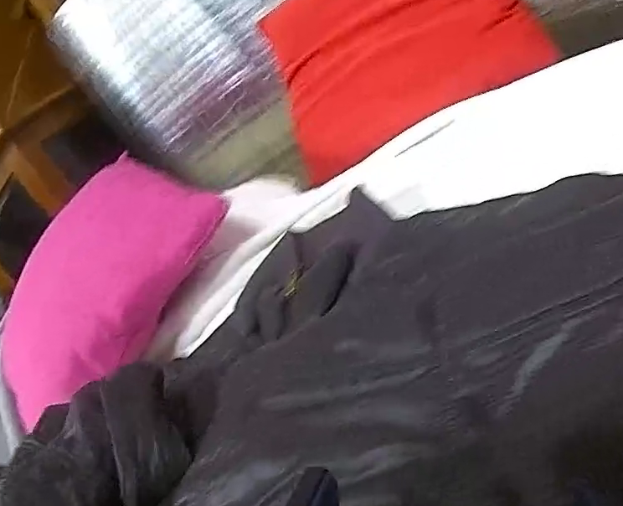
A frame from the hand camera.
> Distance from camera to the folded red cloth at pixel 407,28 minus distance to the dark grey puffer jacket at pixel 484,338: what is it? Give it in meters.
roughly 0.512 m
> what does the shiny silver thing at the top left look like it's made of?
it looks like shiny foil or reflective plastic.
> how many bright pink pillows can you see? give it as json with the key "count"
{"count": 1}
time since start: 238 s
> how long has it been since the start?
it's been 238 seconds since the start.
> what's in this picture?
a dark jacket is spread over a white surface, with a pink pillow, a red cushion-like thing and something shiny and silver behind it.
